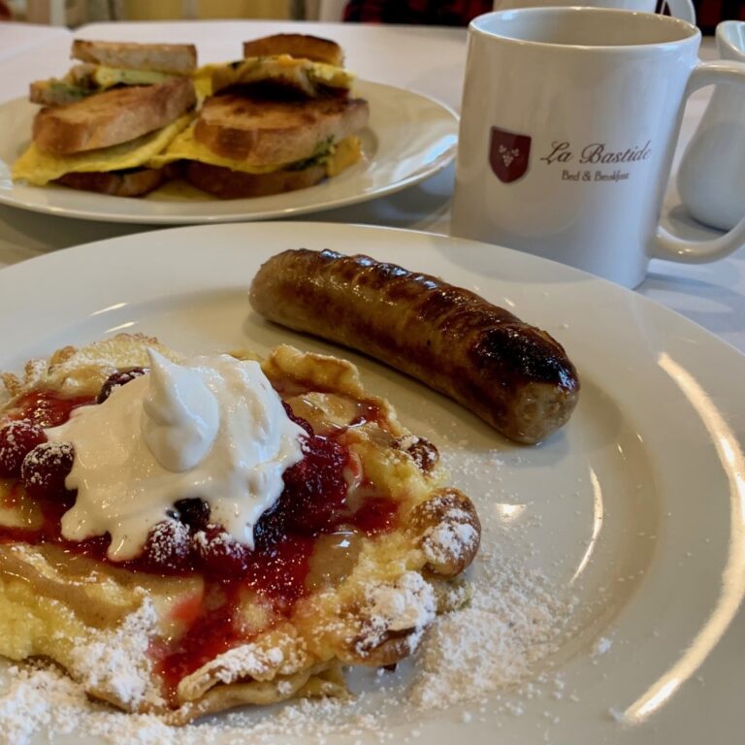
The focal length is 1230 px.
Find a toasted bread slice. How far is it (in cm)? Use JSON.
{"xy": [277, 126], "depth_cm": 50.7}
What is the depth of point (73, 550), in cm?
33.0
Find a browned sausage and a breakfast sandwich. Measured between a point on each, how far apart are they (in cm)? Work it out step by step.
Browned sausage: pixel (425, 335), depth ≈ 38.4 cm
Breakfast sandwich: pixel (273, 121), depth ≈ 51.7 cm
Offset in the image plane ≈ 10.4 cm
Depth offset = 51.7 − 38.4 = 13.3 cm
Straight-line distance = √(offset in the image plane² + depth offset²) = √(10.4² + 13.3²) = 16.9 cm
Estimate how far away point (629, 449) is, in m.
0.361
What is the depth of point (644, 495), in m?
0.347
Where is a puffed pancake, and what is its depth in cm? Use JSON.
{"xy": [194, 564], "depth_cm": 32.5}
